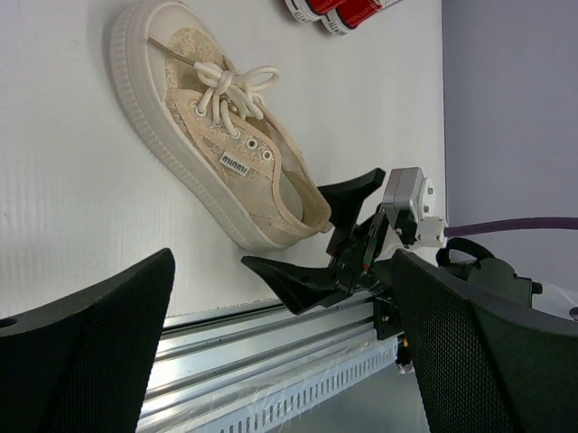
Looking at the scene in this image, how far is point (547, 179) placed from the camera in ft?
2.393

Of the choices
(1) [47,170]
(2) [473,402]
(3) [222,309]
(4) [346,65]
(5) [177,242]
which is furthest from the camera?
(4) [346,65]

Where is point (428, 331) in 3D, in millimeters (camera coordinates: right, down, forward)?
(44, 36, 113)

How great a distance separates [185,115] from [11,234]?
5.67 inches

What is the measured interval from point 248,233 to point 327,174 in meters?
0.181

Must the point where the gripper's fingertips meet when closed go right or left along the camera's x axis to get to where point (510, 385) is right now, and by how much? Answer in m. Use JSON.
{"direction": "right", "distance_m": 0.049}

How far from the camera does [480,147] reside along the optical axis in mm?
820

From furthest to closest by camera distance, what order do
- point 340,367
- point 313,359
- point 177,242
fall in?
point 340,367, point 313,359, point 177,242

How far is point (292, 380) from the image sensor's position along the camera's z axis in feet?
1.374

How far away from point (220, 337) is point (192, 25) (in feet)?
0.927

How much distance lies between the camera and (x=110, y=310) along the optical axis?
9.6 cm

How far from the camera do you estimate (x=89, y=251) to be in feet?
0.887

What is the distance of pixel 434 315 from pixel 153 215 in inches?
10.19

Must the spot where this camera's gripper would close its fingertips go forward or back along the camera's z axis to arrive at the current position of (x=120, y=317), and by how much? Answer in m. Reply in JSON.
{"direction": "back", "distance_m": 0.048}

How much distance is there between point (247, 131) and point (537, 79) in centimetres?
75.5

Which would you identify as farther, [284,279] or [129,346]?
[284,279]

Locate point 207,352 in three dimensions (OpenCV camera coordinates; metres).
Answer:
(-0.080, 0.129, 0.340)

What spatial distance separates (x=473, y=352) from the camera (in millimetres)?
86

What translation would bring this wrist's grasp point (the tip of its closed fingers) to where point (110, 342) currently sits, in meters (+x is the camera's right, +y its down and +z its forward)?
(-0.046, 0.016, -0.053)

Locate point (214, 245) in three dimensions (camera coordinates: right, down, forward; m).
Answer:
(-0.074, 0.027, 0.349)

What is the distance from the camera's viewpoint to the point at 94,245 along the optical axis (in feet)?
0.894

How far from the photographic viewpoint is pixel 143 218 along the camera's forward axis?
0.300 meters

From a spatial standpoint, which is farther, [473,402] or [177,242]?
[177,242]

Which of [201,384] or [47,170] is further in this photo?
[201,384]

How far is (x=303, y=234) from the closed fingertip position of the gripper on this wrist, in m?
0.188

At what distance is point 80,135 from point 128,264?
107mm

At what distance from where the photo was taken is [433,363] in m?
0.109
